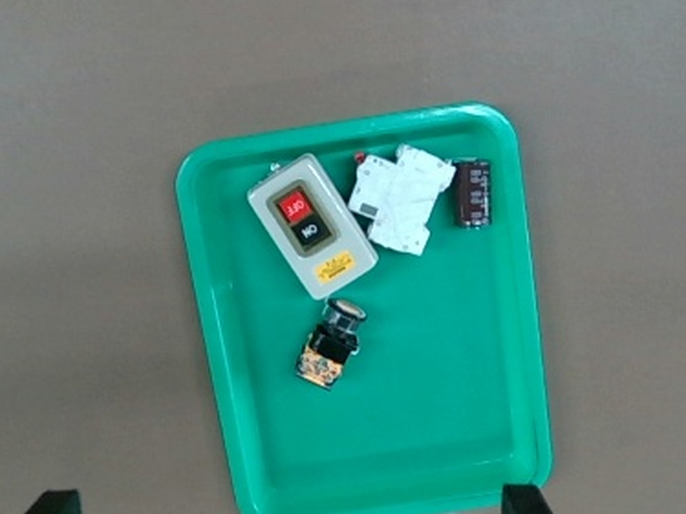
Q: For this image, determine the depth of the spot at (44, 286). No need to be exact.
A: The camera is 0.58 m from the spot at (44, 286).
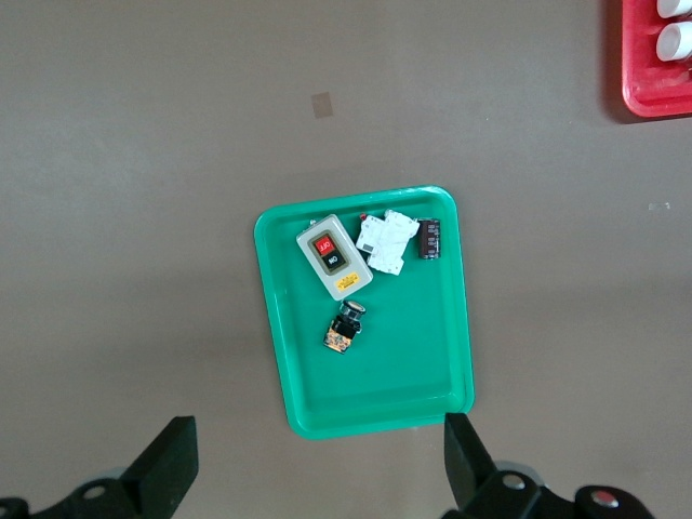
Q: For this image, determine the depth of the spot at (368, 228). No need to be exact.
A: The camera is 0.54 m from the spot at (368, 228).
